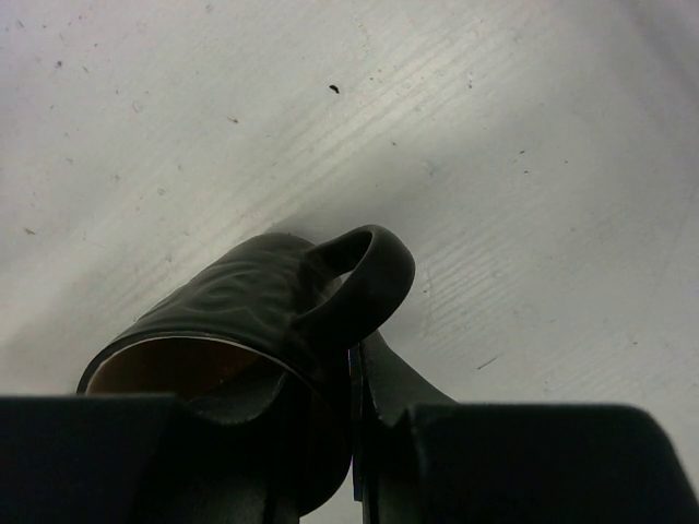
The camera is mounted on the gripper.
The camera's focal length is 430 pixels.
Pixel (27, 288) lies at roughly 19.3 cm from the camera.
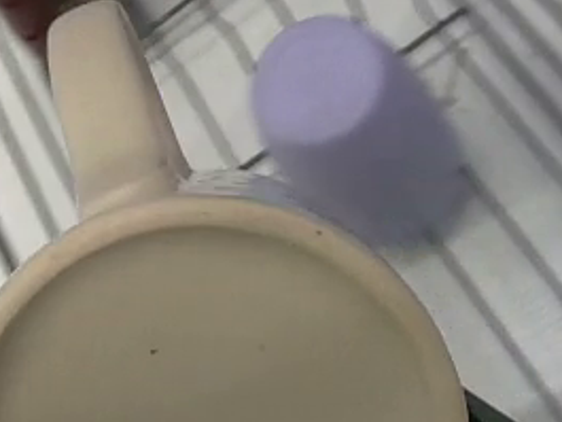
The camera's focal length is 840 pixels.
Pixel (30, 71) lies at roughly 53.4 cm from the camera.
